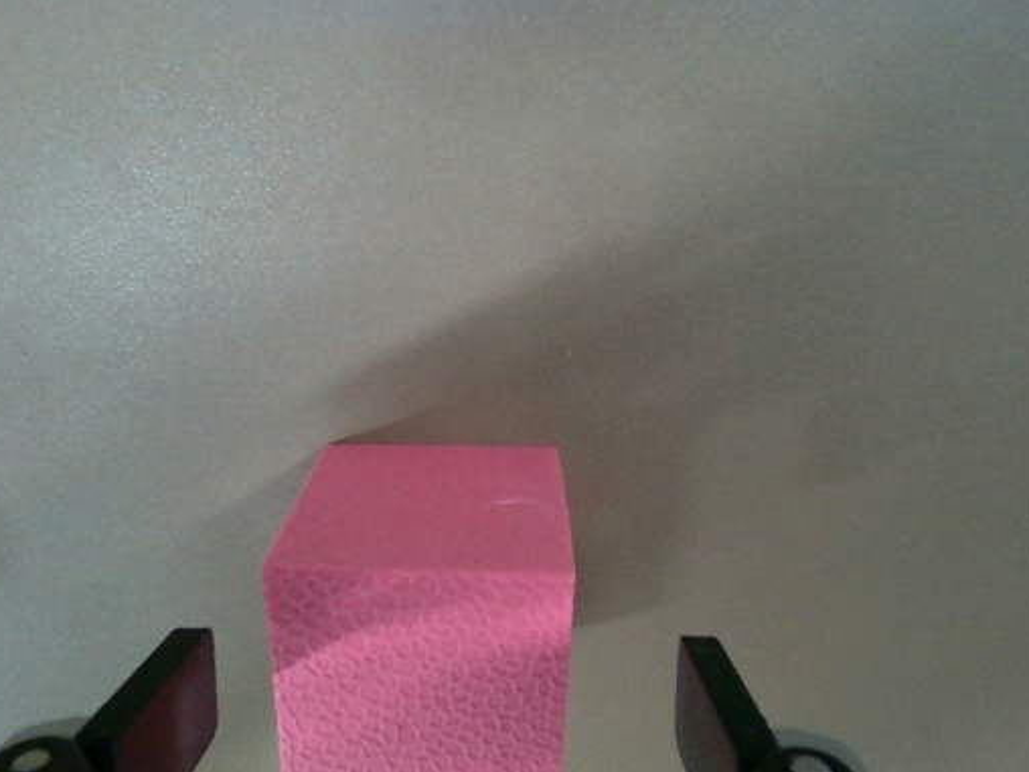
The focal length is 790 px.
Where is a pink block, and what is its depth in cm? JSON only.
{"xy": [420, 570], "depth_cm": 15.0}
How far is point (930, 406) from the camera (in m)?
0.199
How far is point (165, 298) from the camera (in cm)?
19.0
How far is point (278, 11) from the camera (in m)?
0.168
